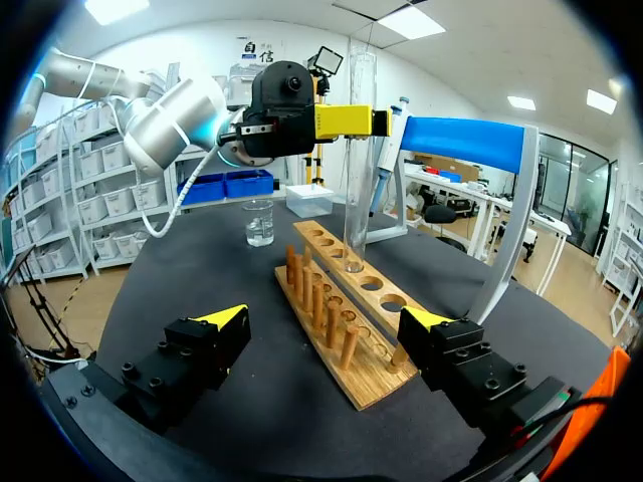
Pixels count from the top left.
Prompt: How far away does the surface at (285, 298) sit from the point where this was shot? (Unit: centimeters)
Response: About 28.2 centimeters

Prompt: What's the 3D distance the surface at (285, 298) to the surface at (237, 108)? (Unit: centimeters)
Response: About 195.4 centimeters

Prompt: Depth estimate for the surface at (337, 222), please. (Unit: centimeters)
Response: About 55.4 centimeters

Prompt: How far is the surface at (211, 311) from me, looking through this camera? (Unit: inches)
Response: About 9.6 inches

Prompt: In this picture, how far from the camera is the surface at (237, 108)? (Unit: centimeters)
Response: About 158.0 centimeters

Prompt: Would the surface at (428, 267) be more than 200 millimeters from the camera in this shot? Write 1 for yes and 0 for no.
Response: 1

